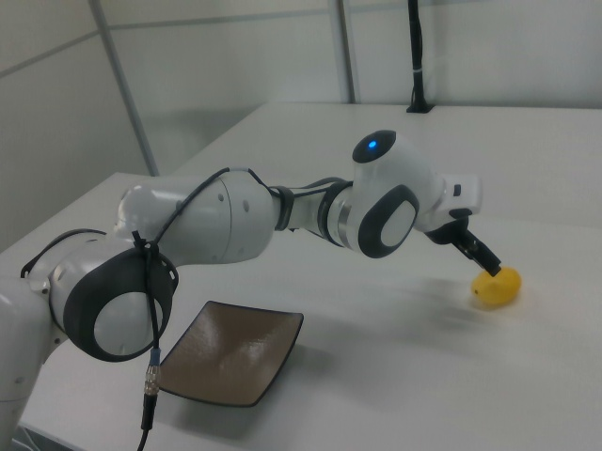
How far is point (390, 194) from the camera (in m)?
0.800
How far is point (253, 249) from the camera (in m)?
0.684
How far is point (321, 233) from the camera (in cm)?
88.4
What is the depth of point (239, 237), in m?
0.660
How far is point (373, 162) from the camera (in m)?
0.790
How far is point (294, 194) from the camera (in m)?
0.848
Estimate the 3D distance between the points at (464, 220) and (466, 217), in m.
0.008
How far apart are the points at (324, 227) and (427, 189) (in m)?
0.164
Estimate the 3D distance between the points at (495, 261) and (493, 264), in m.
0.005
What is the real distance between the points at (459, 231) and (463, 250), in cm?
5.2
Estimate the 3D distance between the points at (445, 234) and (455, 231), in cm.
1.7
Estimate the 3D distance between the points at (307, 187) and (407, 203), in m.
0.166
